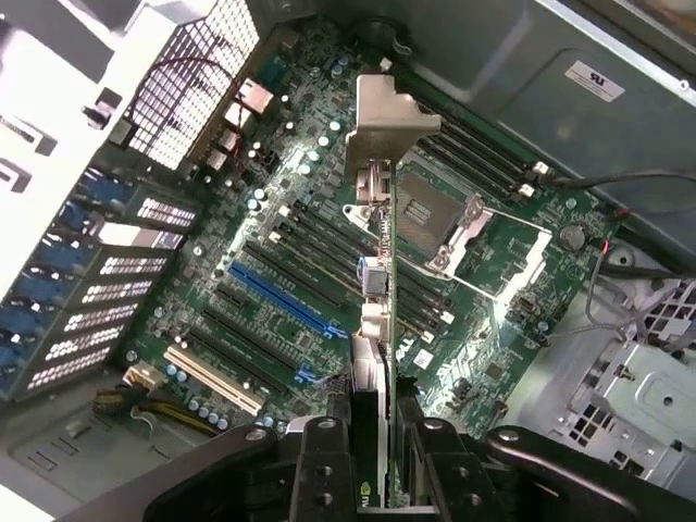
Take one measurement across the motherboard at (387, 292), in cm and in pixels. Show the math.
True span ≈ 29.2 cm
Endpoints: (207, 186), (523, 373)
Span in pixels = √((523 - 207)² + (373 - 186)²) = 367 px
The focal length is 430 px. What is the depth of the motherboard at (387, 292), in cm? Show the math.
Depth = focal length · true span / span in pixels = 430 · 29.2 / 367 = 34.2 cm
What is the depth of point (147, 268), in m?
0.305
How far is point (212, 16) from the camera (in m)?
0.235
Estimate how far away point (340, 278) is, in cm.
33.7
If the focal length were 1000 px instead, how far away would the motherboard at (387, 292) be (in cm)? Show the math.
Depth = focal length · true span / span in pixels = 1000 · 29.2 / 367 = 79.6 cm
